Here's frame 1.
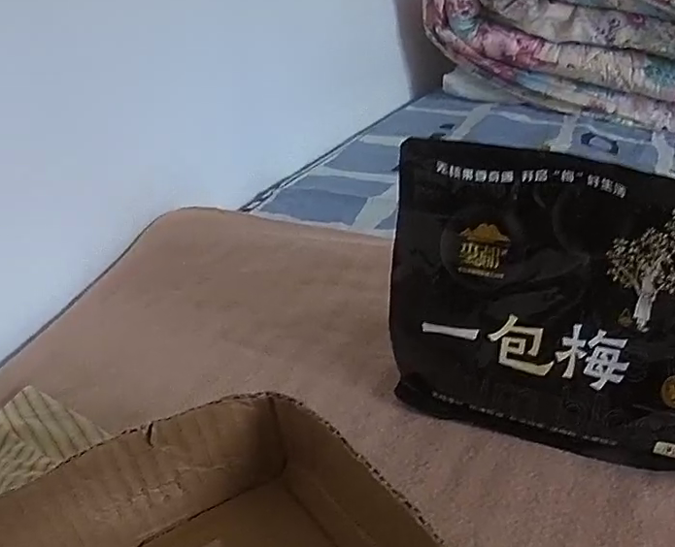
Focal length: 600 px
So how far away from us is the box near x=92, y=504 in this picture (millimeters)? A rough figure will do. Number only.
230
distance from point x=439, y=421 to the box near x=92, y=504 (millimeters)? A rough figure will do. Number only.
192
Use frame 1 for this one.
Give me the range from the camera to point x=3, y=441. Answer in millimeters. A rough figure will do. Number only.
318
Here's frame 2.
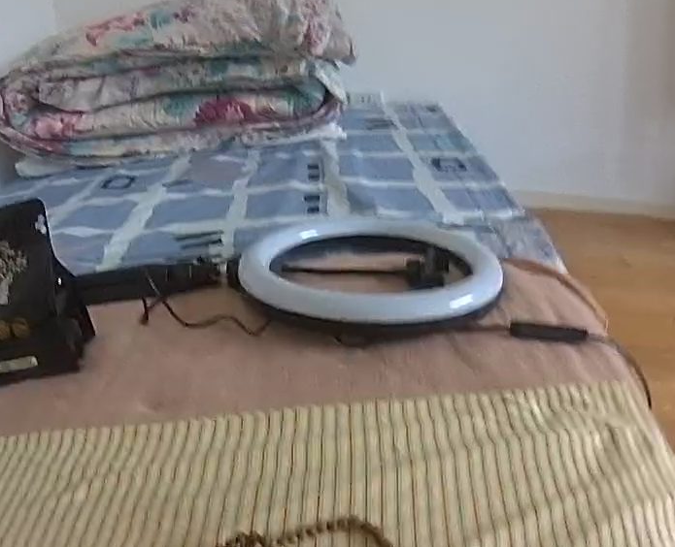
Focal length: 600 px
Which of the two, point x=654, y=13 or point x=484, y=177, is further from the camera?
point x=654, y=13
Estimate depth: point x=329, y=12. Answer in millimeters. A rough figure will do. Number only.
1153
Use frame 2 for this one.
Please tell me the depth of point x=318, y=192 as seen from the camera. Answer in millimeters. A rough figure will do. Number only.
901
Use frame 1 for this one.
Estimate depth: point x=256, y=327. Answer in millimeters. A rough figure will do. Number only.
415
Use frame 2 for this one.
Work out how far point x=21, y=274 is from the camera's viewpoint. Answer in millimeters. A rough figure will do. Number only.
444
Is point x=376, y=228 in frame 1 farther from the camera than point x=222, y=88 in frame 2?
No
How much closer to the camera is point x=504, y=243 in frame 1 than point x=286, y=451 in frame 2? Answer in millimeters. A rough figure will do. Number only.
74
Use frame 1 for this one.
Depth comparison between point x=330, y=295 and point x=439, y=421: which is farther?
point x=330, y=295
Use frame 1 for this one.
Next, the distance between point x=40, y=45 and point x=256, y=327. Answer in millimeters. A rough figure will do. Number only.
285
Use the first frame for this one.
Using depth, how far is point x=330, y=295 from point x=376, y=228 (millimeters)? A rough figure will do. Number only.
146
